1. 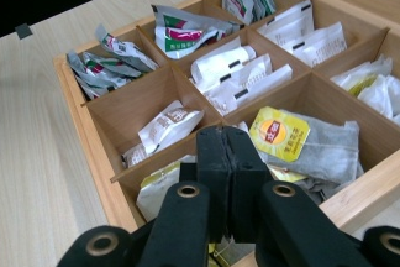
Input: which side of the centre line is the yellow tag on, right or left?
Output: Right.
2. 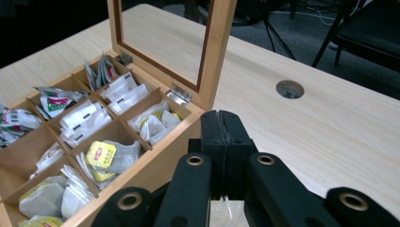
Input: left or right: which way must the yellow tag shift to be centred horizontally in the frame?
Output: Right.
